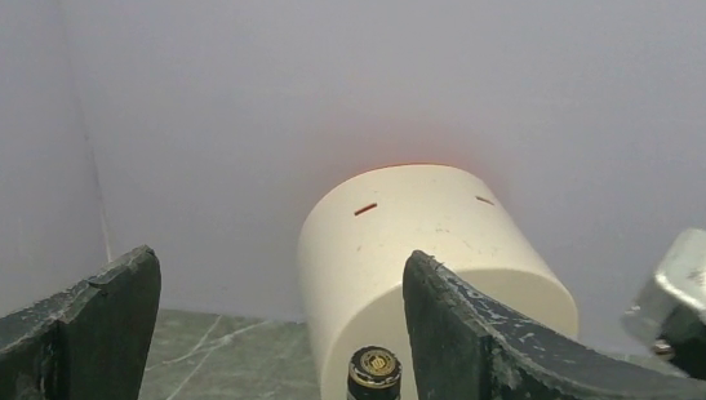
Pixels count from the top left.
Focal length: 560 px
How far is pixel (220, 186) located from pixel (680, 29)?
A: 12.8 in
B: 19.3 in
Answer:
B
Can you tell if pixel (134, 230) is closer to the camera than pixel (323, 296)?
A: No
B: Yes
Answer:
A
what is distance of pixel (680, 29) to the camera
A: 12.0 in
B: 20.9 in
C: 36.3 in
D: 62.9 in
Answer:
B
How far does pixel (134, 230) sit from pixel (425, 133)?
A: 15.0 in
B: 7.5 in
Answer:
A
how far between pixel (47, 234) and pixel (236, 79)
A: 10.2 in
B: 18.5 in
Answer:
A
What's the depth of pixel (220, 186) in this frame?
A: 25.4 in
B: 38.2 in
Answer:
A
Looking at this photo, what's the depth of pixel (236, 79)?
A: 22.9 in
B: 10.3 in
C: 7.0 in
D: 15.4 in
Answer:
A
What's the depth to pixel (425, 133)?
A: 13.6 in
B: 23.5 in
C: 4.6 in
D: 7.9 in
Answer:
B
